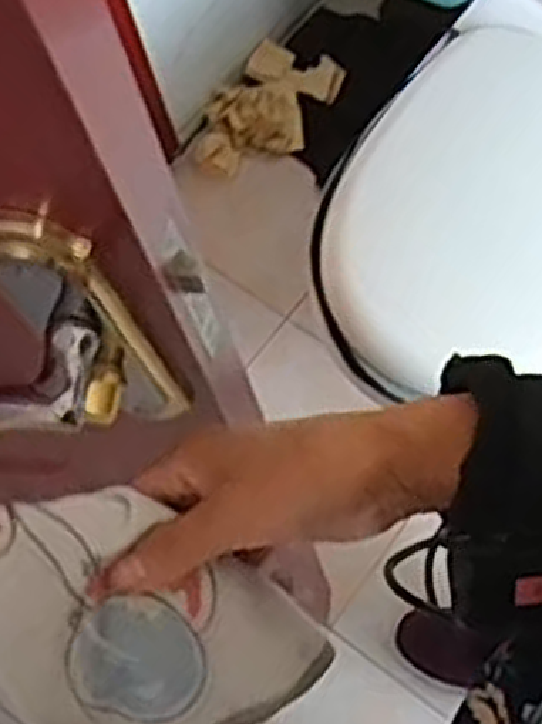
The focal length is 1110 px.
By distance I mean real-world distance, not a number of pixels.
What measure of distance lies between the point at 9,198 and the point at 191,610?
179 mm

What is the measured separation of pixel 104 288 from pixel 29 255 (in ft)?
0.107

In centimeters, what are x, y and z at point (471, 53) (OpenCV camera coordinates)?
(20.8, -32.1, 112.1)

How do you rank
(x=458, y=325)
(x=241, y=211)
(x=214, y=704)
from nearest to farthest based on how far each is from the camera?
(x=214, y=704) < (x=458, y=325) < (x=241, y=211)

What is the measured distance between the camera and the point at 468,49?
112.6 cm

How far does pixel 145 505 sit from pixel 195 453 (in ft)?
0.095

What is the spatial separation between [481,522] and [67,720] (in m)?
0.183

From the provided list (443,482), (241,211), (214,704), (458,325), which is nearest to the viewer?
(443,482)

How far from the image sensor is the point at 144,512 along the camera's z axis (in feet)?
1.508

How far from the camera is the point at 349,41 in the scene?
152.2 cm

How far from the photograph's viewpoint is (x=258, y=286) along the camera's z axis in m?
1.573

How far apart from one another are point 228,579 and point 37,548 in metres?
0.078

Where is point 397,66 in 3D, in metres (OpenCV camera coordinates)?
(0.170, -0.399, 1.465)

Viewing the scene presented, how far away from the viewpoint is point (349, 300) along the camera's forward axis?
3.505ft

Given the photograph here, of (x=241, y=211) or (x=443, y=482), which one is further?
(x=241, y=211)

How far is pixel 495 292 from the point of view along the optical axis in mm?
1091

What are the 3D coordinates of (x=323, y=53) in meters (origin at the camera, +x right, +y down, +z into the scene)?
(0.074, -0.438, 1.552)

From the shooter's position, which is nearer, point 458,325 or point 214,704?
point 214,704

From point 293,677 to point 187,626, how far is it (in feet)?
0.164

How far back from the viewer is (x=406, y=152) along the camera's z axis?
109.3 cm

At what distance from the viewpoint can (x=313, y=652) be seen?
1.567 ft

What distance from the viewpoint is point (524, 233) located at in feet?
3.550
